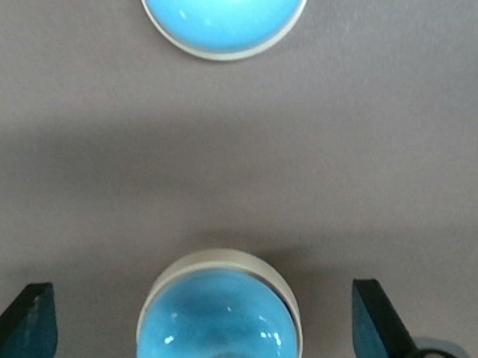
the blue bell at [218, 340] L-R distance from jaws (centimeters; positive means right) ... 0.5
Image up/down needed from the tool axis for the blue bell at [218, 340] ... down
